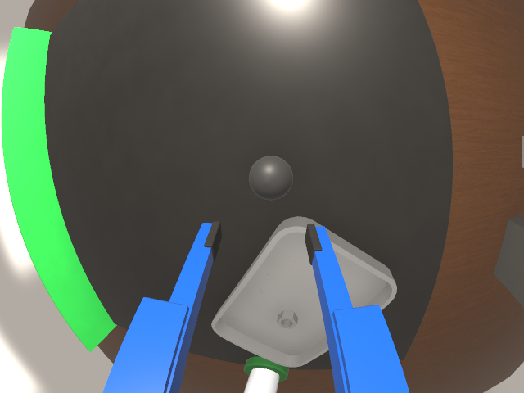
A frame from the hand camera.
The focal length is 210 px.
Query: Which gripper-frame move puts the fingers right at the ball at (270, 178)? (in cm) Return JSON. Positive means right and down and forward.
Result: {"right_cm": 0.5, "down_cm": -1.0, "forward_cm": 6.4}
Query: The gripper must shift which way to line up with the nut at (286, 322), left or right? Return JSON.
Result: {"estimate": "right"}
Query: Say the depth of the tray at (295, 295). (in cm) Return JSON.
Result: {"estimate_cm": 25.9}
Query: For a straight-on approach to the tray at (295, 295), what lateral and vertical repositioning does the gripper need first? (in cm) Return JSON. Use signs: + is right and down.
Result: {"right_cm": 4.3, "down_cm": 15.6}
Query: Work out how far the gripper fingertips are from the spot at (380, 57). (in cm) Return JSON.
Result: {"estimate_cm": 20.8}
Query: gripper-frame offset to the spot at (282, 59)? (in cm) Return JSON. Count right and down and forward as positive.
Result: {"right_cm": 1.7, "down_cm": -12.1, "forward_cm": 12.6}
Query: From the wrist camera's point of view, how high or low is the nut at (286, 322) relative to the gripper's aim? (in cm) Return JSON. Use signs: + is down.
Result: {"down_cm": 20.8}
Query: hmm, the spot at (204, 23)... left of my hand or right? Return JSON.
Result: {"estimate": "left"}
